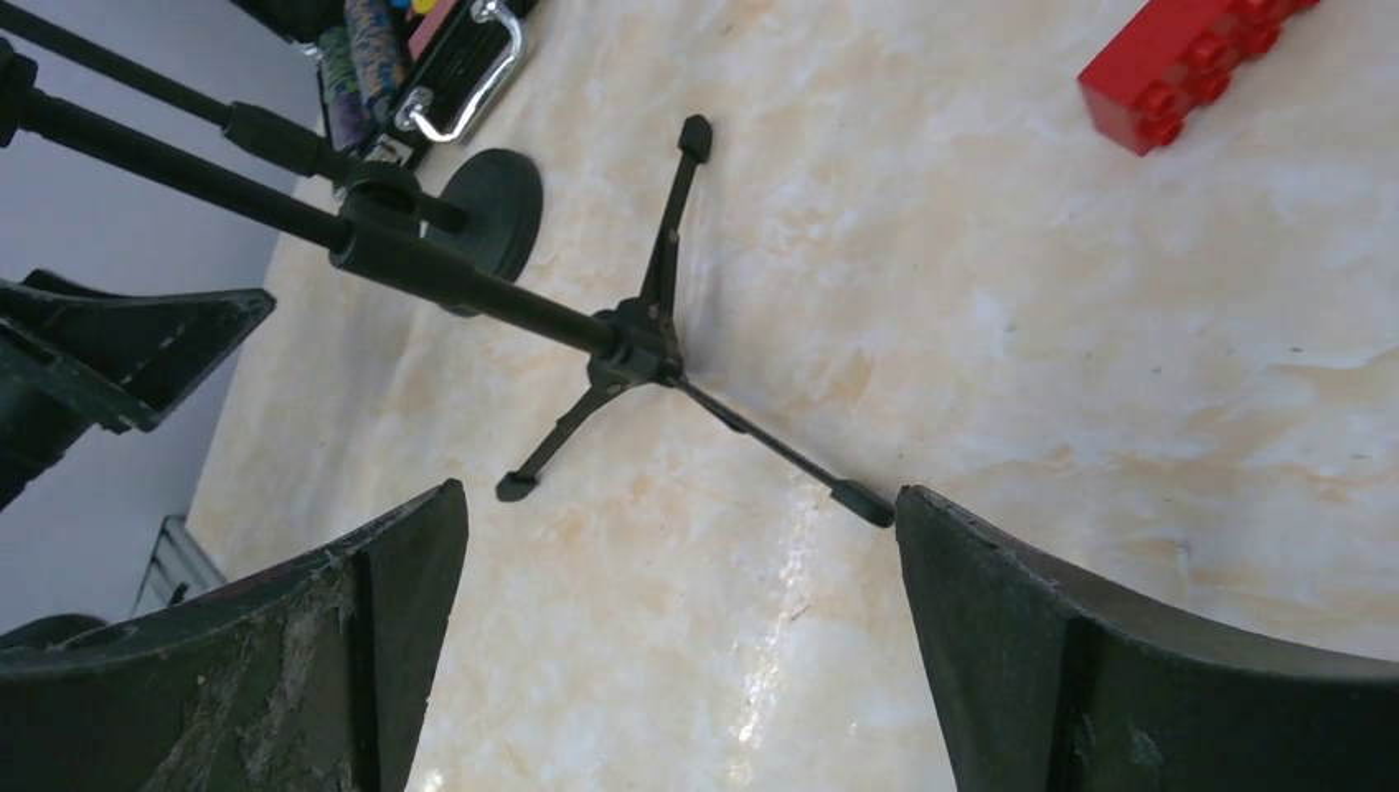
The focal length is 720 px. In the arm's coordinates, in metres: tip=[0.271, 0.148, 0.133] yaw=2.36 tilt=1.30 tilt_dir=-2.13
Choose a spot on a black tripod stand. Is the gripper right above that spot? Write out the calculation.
Black tripod stand: at (372, 240)
Spot straight below the gripper: (915, 559)
Error right in the image ≈ -0.093 m
Error up in the image ≈ 0.084 m
Image right, in the arm's axes = (cos(yaw), sin(yaw)) = (cos(2.36), sin(2.36)) = (-0.710, 0.704)
Image up, in the arm's axes = (-sin(yaw), cos(yaw)) = (-0.704, -0.710)
Move = error right × image right + error up × image up = -0.093 × (-0.710, 0.704) + 0.084 × (-0.704, -0.710) = (0.007, -0.125) m
Goal = tip + move = (0.271, 0.148) + (0.007, -0.125) = (0.278, 0.023) m
Distance to move = √(0.007² + (-0.125)²) = 0.125 m
Lined up (within 0.02 m)? 0.125 ≥ 0.02, so no
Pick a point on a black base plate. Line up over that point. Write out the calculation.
Black base plate: at (492, 190)
Spot straight below the gripper: (915, 559)
Error right in the image ≈ -0.228 m
Error up in the image ≈ 0.236 m
Image right, in the arm's axes = (cos(yaw), sin(yaw)) = (cos(2.36), sin(2.36)) = (-0.710, 0.704)
Image up, in the arm's axes = (-sin(yaw), cos(yaw)) = (-0.704, -0.710)
Move = error right × image right + error up × image up = -0.228 × (-0.710, 0.704) + 0.236 × (-0.704, -0.710) = (-0.004, -0.328) m
Goal = tip + move = (0.271, 0.148) + (-0.004, -0.328) = (0.267, -0.180) m
Distance to move = √((-0.004)² + (-0.328)²) = 0.328 m
Lined up before moving (within 0.02 m)? 0.328 ≥ 0.02, so no
